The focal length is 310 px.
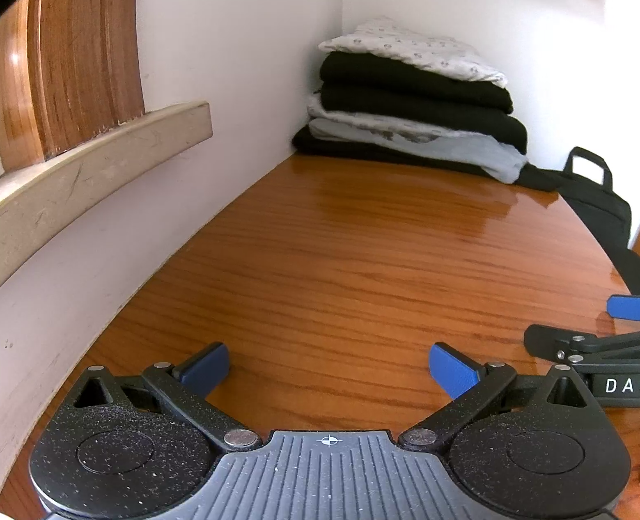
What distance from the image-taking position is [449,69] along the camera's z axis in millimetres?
352

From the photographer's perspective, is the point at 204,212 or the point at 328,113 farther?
the point at 328,113

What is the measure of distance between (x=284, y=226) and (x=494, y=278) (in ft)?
0.588

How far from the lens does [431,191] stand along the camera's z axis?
0.331m

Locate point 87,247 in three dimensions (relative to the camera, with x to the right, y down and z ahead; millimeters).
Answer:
(-156, -11, 163)

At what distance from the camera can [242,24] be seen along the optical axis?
250 millimetres

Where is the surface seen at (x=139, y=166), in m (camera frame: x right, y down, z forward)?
(-0.110, -0.058, 0.159)

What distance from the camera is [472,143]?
1.260 ft

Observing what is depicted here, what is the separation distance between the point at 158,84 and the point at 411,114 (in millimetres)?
360

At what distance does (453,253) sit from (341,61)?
347mm

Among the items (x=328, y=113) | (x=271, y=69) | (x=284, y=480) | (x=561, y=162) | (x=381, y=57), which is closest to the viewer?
(x=284, y=480)

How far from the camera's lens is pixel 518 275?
0.678 ft

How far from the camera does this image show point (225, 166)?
0.975 feet

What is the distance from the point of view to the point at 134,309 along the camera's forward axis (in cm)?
18.7

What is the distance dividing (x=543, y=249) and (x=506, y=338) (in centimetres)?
13.6

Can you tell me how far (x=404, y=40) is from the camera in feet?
1.304

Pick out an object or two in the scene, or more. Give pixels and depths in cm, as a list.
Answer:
- table [343, 255]: 23.2 cm

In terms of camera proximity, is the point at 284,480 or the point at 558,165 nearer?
the point at 284,480
